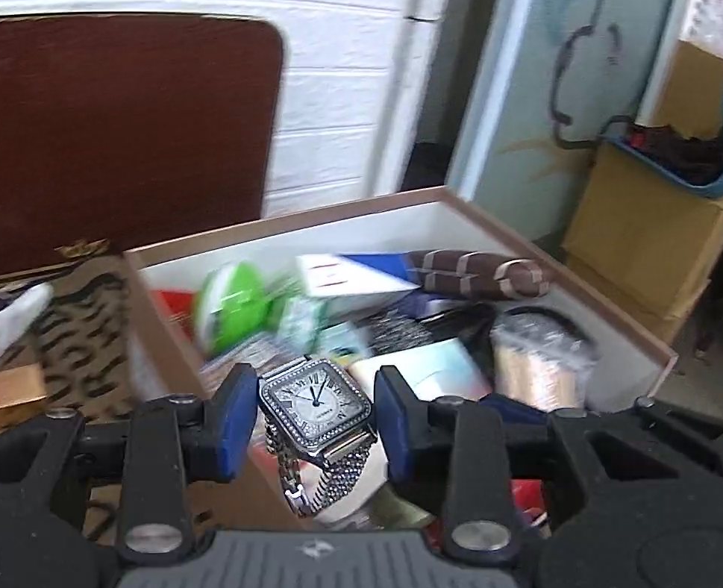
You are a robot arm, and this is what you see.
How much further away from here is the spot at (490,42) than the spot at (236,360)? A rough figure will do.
0.43m.
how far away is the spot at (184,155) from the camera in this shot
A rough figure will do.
0.48m.
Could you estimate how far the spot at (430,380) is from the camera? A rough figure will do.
0.34m.
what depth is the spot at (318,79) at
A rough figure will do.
0.59m.
